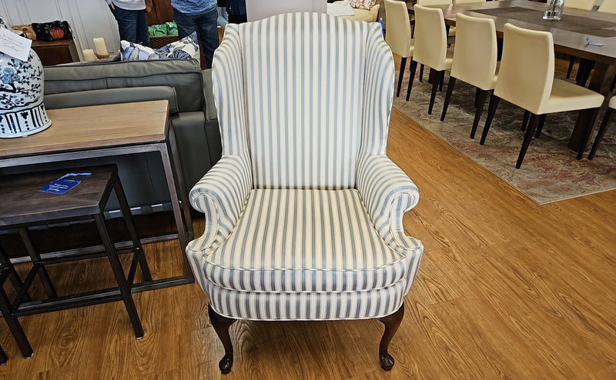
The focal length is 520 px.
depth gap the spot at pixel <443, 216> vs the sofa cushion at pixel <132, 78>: 0.38 meters.
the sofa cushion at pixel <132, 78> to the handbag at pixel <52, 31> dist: 2.76 meters.
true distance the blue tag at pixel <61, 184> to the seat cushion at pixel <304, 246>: 0.81 meters.
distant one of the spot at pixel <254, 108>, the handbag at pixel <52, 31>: The handbag at pixel <52, 31>.
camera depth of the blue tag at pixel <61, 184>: 1.65 meters.
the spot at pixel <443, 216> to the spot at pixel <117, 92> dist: 1.48 meters.
